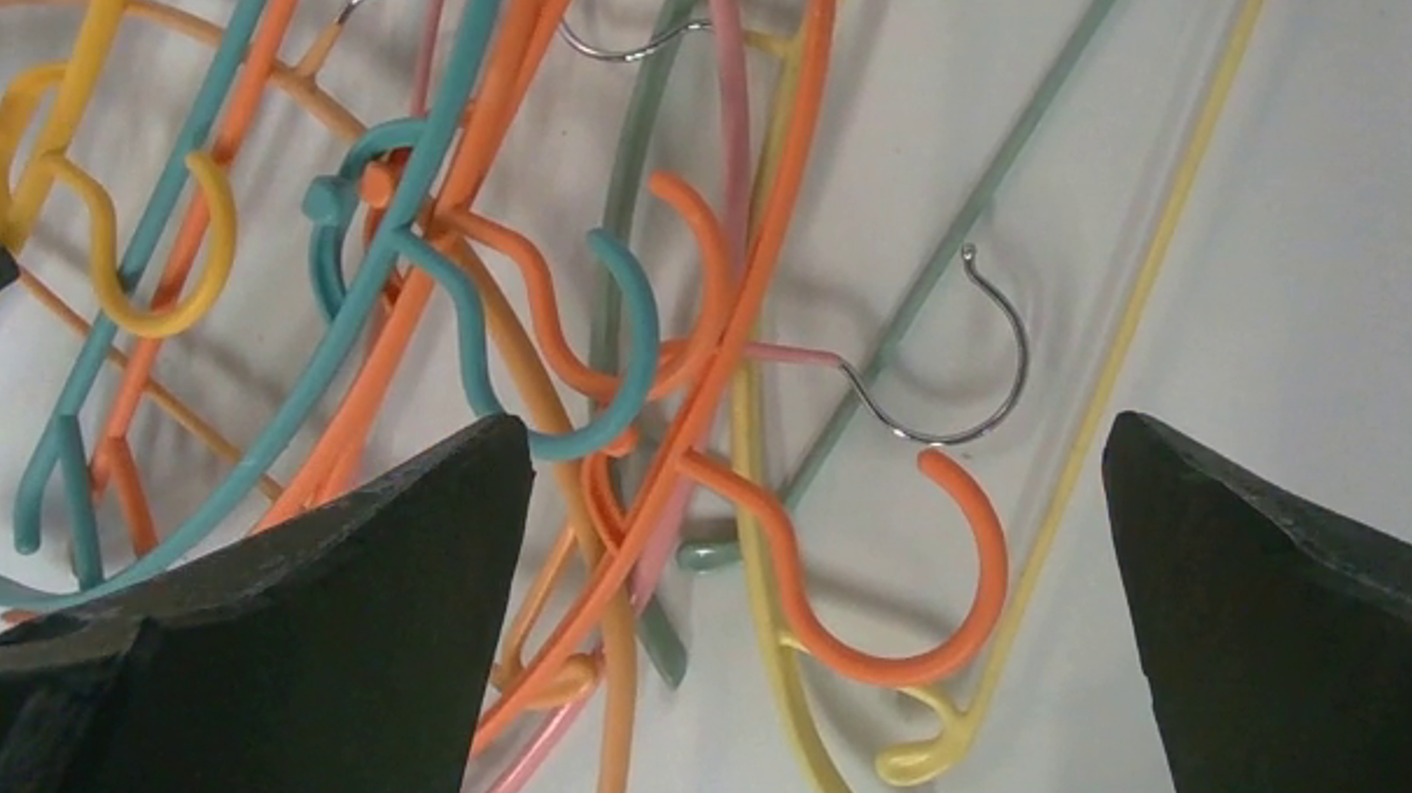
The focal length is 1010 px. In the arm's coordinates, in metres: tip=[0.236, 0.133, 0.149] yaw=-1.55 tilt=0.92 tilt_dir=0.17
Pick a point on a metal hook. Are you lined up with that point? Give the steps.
Metal hook: at (1021, 372)
Spot straight below the gripper: (918, 378)
Offset right in the image ≈ 0.029 m
Offset up in the image ≈ 0.002 m
Image right, in the arm's axes = (cos(yaw), sin(yaw)) = (cos(-1.55), sin(-1.55)) = (0.021, -1.000)
Image up, in the arm's axes = (-sin(yaw), cos(yaw)) = (1.000, 0.021)
Move = offset right × image right + offset up × image up = 0.029 × (0.021, -1.000) + 0.002 × (1.000, 0.021) = (0.003, -0.029) m
Goal = tip + move = (0.236, 0.133) + (0.003, -0.029) = (0.239, 0.104) m
Distance to move = √(0.003² + (-0.029)²) = 0.029 m
Lined up (within 0.02 m)? 0.029 ≥ 0.02, so no
